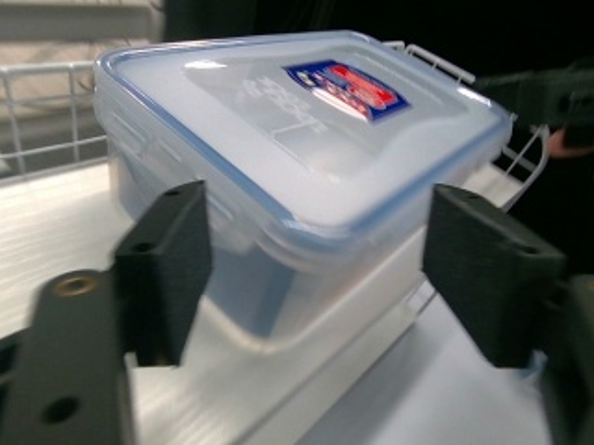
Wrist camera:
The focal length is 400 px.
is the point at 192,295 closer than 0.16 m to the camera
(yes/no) yes
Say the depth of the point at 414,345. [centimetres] That's 44.1 cm.
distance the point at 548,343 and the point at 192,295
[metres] Estimated: 0.074 m.
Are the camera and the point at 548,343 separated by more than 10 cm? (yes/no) no
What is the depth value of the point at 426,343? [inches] About 17.6 in from the camera.
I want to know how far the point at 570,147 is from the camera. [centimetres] Maybe 25.9 cm.
